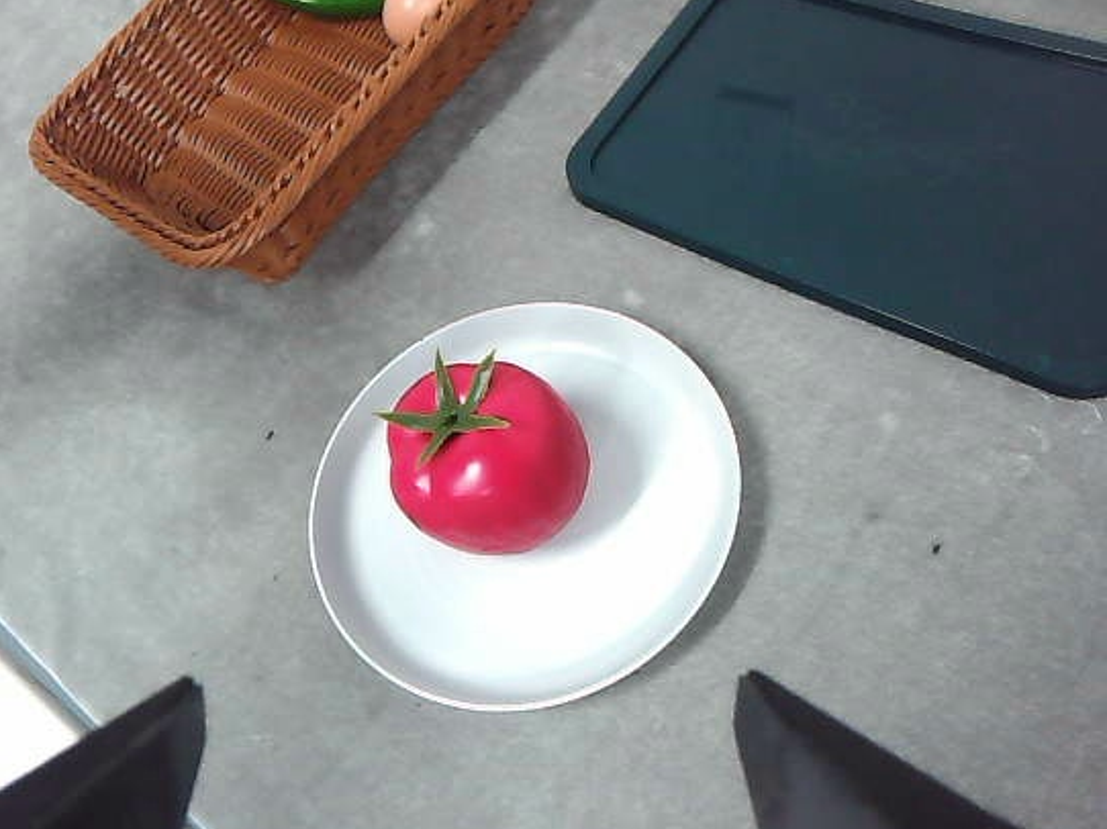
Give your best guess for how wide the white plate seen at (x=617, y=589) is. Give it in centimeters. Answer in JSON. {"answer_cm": 18.6}
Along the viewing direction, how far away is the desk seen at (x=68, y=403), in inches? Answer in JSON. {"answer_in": 20.2}
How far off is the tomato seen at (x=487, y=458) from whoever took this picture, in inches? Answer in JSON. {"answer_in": 13.5}
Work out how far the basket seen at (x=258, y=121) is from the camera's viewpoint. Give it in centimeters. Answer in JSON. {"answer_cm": 55.4}
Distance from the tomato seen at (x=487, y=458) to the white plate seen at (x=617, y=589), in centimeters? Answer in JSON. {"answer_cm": 7.9}
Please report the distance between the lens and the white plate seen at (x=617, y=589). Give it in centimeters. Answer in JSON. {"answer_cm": 37.0}
